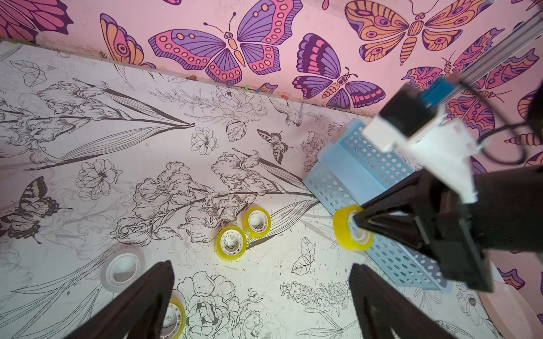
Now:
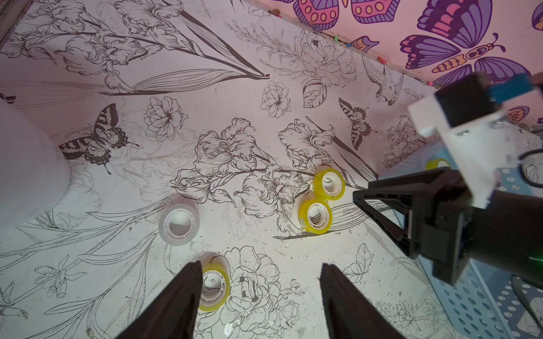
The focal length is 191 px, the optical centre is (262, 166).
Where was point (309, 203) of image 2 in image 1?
[250, 216]
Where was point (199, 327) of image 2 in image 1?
out of view
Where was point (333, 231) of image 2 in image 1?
[276, 234]
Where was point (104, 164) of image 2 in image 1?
[33, 236]
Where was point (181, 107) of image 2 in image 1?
[115, 164]
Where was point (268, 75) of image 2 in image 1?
[194, 124]
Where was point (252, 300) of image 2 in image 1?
[213, 323]
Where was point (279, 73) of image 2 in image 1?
[203, 120]
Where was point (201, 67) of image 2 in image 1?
[130, 129]
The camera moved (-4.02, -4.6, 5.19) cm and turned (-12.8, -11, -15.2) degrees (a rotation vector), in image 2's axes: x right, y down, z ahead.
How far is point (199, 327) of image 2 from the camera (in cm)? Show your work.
Match in image 1: out of view, so can't triangulate
Depth by eye ≈ 22.6 cm
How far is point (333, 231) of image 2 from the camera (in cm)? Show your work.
Match in image 1: (276, 234)
Lens distortion: small
With the camera's turn undone = (276, 234) rotated by (12.8, 11, 15.2) degrees = (299, 196)
Disparity in y = 196 - 231 = -35 px
Pixels from centre = 196 - 166 = 30 px
Depth = (focal length * move down - pixels from centre * move ahead) / disparity = (191 * (-4.6) - 30 * 5.19) / (-35) = (-878.6 - 155.7) / (-35) = -1034.3 / (-35) = 29.6 cm
